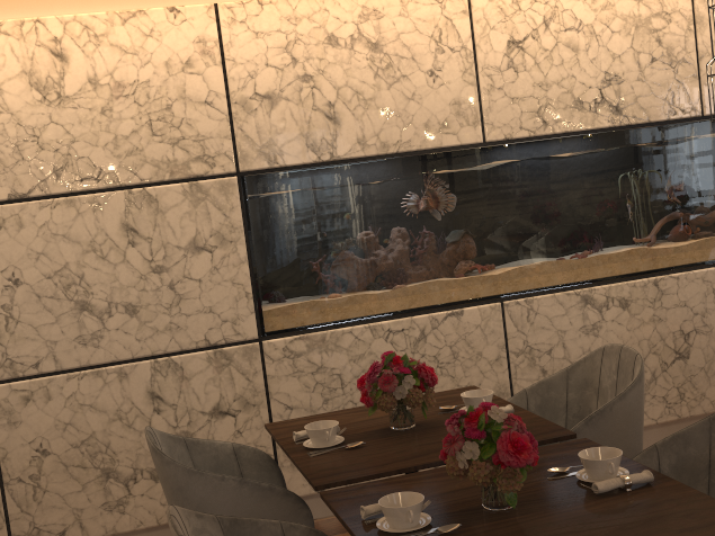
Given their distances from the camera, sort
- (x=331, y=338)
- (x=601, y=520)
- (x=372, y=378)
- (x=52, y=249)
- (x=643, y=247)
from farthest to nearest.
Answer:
(x=643, y=247) > (x=331, y=338) > (x=52, y=249) > (x=372, y=378) > (x=601, y=520)

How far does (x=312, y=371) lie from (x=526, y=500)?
217 centimetres

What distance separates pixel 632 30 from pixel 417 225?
152 cm

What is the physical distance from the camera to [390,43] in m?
4.80

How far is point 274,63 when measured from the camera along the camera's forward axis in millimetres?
4660

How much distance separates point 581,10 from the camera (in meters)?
5.06

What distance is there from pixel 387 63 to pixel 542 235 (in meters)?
1.18

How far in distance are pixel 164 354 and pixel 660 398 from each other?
8.57 ft

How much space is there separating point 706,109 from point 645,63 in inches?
16.9

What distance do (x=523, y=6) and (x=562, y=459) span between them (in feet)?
8.85

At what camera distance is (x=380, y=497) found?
2.91m

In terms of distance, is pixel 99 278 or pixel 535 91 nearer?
pixel 99 278

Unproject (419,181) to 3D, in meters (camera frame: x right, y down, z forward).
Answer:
(0.30, -0.42, 4.91)

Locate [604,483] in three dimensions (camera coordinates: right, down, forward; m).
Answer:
(0.67, 0.58, 2.71)

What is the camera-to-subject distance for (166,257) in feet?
15.0

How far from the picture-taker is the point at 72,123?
14.6ft

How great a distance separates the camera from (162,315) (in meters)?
4.60

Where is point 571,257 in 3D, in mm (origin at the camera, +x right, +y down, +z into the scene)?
(1101, -55, 5149)

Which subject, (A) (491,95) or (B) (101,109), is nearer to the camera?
(B) (101,109)

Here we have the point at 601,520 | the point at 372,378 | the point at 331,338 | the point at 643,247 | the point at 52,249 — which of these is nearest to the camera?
the point at 601,520

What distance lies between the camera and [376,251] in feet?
16.0

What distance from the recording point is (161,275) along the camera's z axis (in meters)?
4.58
